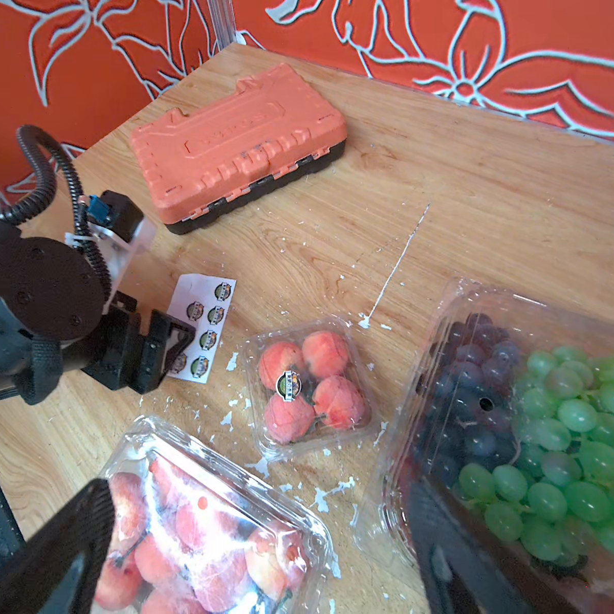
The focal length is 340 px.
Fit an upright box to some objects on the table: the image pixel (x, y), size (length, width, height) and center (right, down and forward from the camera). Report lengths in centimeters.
clear plastic fruit container: [308, 391], [11.4, 10.6, 4.3], [-0.5, 6.0, 31.6] cm

